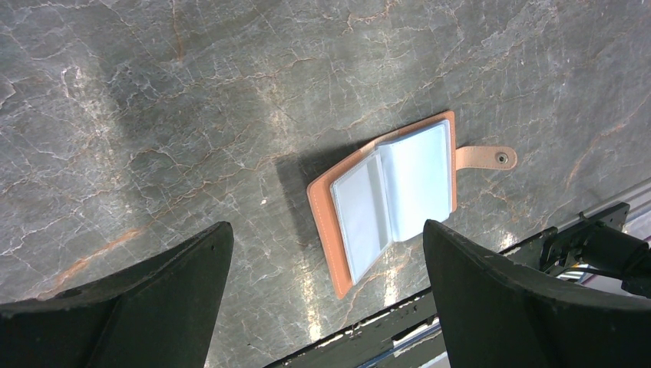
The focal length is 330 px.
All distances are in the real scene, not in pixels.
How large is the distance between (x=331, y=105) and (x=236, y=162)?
0.077 metres

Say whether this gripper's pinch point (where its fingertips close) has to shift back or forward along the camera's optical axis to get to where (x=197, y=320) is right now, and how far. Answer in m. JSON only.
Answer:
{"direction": "back", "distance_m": 0.042}

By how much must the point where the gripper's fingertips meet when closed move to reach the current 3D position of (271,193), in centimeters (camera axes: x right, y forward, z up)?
(-4.1, 9.0, 1.3)

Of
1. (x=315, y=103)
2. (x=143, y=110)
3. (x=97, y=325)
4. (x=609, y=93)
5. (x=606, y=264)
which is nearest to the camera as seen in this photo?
(x=97, y=325)

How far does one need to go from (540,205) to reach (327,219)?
0.322 m

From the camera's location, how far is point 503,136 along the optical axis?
334 millimetres

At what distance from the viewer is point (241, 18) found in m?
0.191

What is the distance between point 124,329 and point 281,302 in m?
0.221

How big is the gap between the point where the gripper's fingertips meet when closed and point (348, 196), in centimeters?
9.3

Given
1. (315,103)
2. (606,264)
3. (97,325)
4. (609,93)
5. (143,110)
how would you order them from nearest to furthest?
(97,325)
(143,110)
(315,103)
(609,93)
(606,264)

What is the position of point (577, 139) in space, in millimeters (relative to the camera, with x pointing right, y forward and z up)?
(301, 400, 55)

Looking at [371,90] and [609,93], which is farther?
[609,93]

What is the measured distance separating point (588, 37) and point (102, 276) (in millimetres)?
480

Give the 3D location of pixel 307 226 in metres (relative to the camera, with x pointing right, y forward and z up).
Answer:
(-0.018, 0.263, -0.033)

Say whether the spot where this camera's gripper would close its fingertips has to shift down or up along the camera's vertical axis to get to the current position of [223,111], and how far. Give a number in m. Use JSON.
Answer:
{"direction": "up", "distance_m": 0.064}

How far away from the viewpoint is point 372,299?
332 mm

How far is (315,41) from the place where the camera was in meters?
0.215

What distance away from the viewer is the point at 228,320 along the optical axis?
0.262 m

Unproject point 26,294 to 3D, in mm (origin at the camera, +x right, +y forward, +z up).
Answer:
(-177, 192, -63)

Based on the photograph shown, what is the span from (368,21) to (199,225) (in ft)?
0.593

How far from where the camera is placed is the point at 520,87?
0.320m

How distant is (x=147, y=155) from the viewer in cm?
19.4

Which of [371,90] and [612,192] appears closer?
[371,90]

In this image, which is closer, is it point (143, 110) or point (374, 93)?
point (143, 110)

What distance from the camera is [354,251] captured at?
0.851 feet

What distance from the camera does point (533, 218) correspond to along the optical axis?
0.418 metres

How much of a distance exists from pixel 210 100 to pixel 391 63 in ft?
0.434
